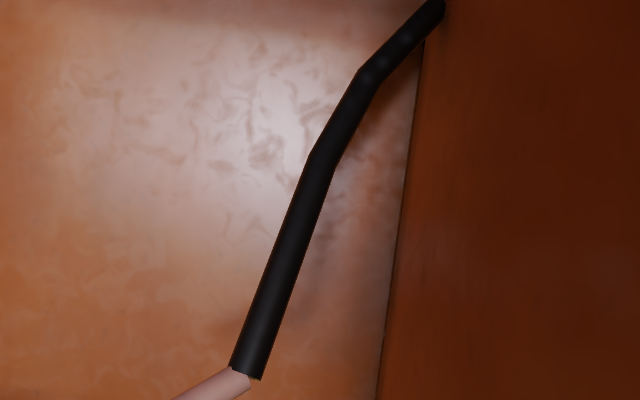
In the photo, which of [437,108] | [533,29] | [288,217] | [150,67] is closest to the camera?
[533,29]

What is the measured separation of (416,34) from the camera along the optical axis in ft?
1.34

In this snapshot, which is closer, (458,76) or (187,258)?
(458,76)

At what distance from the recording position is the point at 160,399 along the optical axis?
513 mm

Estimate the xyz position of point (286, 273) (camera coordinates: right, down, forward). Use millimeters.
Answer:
(-21, 46, 321)

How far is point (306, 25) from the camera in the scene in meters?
0.50

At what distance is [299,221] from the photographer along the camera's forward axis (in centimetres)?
33.5

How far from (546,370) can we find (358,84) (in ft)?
0.85

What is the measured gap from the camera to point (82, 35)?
49.9cm

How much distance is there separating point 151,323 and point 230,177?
0.547ft

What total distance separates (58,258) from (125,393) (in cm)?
15.1

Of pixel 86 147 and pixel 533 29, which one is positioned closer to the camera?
pixel 533 29

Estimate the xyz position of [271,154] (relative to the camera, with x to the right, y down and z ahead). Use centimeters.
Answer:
(-4.8, -4.5, 50.3)

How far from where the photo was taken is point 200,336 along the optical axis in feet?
1.68

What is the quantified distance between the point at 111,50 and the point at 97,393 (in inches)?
13.48

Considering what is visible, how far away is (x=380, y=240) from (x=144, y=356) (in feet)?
0.86

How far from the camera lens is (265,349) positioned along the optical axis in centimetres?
30.4

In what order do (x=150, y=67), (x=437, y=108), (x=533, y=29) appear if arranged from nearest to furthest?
(x=533, y=29), (x=437, y=108), (x=150, y=67)

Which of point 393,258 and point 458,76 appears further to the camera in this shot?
point 393,258

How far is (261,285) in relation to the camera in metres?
0.32

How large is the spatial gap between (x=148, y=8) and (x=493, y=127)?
1.247ft

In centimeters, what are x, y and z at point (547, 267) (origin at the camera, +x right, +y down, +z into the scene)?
(8.1, 2.4, 18.2)

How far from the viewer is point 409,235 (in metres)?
0.45
